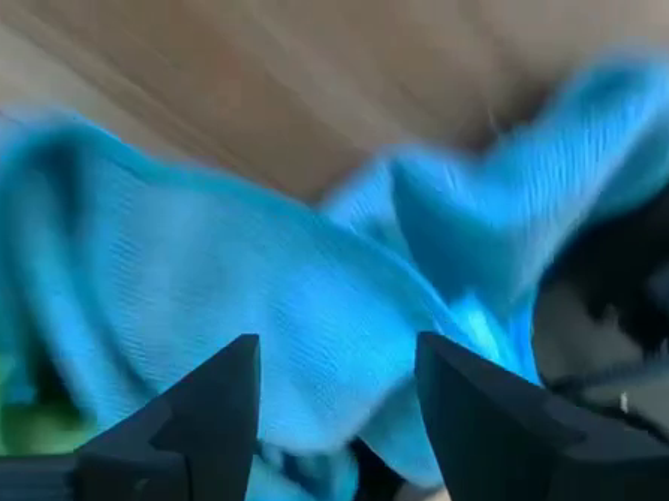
Q1. How far do I shift left or right to line up with the blue towel at [258, 284]?
a. left: 2.1 cm
b. right: 2.1 cm
A1. a. left: 2.1 cm

Q2. Along the approach vector, what's the offset from the TCP to the blue towel at [258, 284]?
a. 2.1 cm
b. 1.2 cm
c. 3.6 cm
A2. c. 3.6 cm

Q3. From the hand camera, give the blue towel at [258, 284]'s vertical offset from the gripper centerline.
A3. up: 0.2 cm

